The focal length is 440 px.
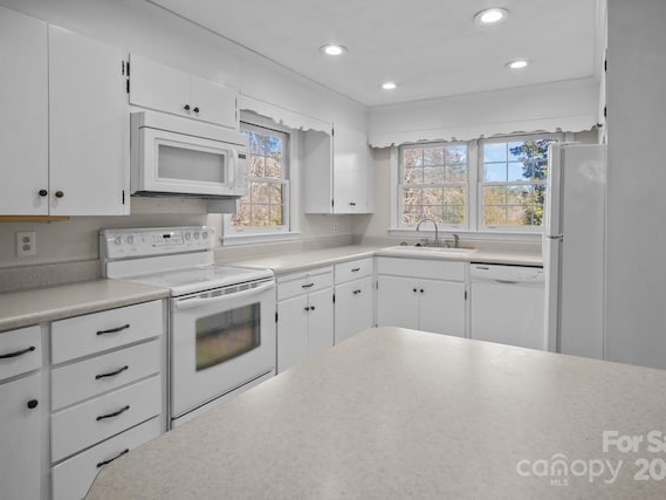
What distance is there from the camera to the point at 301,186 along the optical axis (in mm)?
4232

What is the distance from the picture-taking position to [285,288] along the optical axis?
306 centimetres

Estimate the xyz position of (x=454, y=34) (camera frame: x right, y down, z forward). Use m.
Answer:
(0.78, -1.38, 2.83)

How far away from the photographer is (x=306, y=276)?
327 centimetres

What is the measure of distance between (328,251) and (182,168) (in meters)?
1.94

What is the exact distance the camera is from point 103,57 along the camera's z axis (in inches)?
86.5

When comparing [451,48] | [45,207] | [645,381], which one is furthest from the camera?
[451,48]

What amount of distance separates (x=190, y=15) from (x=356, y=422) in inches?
104

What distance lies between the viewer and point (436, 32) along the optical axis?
2.80m

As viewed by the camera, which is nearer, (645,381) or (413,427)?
(413,427)

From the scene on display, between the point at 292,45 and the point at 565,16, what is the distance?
1717 mm

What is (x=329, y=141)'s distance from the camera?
415 centimetres

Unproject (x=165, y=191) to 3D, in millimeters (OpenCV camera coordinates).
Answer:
(-911, -319, 2460)

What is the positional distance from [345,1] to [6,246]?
6.92 ft

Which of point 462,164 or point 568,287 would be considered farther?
point 462,164

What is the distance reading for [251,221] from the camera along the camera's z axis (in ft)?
12.2

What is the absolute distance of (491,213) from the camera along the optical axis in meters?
4.37

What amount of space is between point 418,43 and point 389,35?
9.7 inches

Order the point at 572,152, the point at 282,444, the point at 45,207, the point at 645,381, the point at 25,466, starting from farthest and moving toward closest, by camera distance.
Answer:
1. the point at 572,152
2. the point at 45,207
3. the point at 25,466
4. the point at 645,381
5. the point at 282,444

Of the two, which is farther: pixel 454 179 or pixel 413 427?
pixel 454 179

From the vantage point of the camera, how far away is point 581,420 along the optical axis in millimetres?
742

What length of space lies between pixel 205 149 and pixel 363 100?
227 centimetres

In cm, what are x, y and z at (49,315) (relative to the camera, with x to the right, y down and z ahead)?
(-107, 25, 172)
